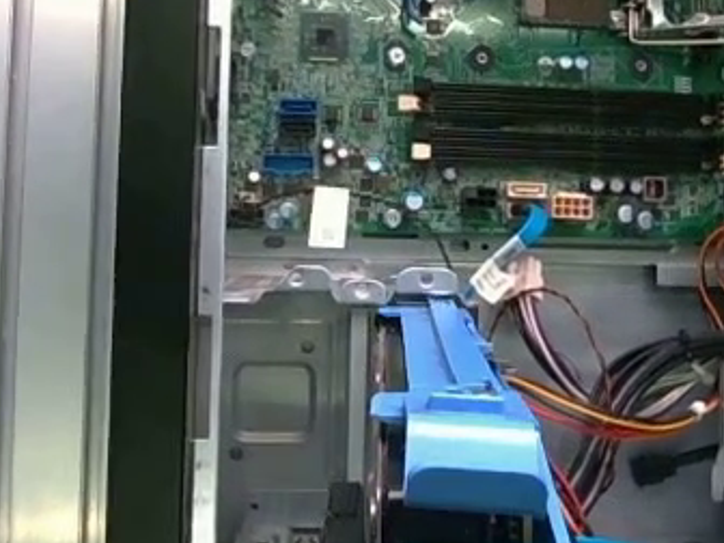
The point at column 52, row 436 appears at a camera distance of 39.2 cm.
The distance of the point at column 259, row 470 from the point at column 494, row 100 is about 19.6 cm.
As the crow flies, the point at column 7, row 274 to the point at column 488, row 242 is 21.5 cm.
In this image, the depth of the point at column 494, row 100 is roughly 37.3 cm.
The point at column 52, row 436 and the point at column 438, row 67 sit about 23.8 cm from each other.
As far as I can tell, the point at column 259, row 470 is 39.3 cm from the camera.
From where the picture was taken, the point at column 7, row 274 is about 38.8 cm away.
